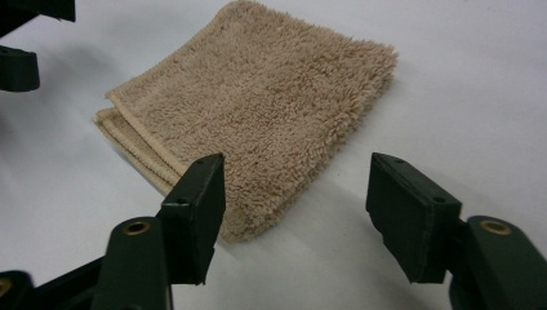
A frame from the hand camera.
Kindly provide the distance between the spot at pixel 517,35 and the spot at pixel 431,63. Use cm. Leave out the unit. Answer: 4.8
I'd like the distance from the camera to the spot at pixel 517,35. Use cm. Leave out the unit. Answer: 15.4
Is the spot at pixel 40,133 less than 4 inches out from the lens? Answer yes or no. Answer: no
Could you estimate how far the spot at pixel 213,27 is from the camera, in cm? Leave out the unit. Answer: 19.2
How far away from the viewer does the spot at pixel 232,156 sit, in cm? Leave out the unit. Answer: 12.7
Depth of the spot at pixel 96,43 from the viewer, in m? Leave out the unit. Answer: 0.258
